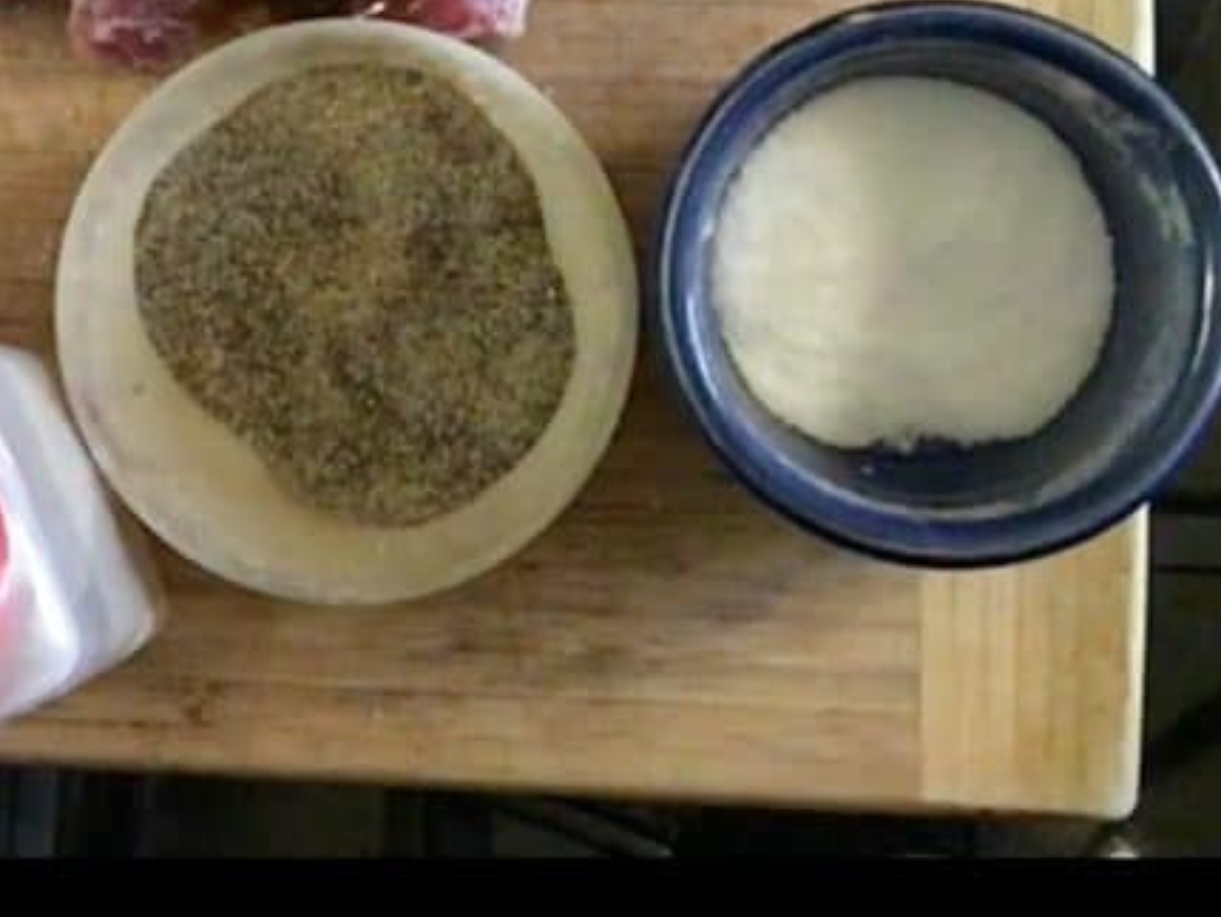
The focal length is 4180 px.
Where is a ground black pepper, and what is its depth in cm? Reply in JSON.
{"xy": [359, 290], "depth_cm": 69.6}
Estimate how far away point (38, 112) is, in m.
0.736
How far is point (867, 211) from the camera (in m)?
0.687
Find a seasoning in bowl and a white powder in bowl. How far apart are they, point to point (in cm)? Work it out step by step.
Seasoning in bowl: pixel (347, 310), depth: about 69.6 cm
White powder in bowl: pixel (912, 268), depth: about 68.6 cm
Gap in the image plane: about 9.3 cm
Depth gap = 69.6 - 68.6 = 1.0 cm
Straight-line distance = sqrt(gap in the image plane^2 + depth gap^2) = sqrt(9.3^2 + 1.0^2) = 9.4 cm
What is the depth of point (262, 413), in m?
0.700
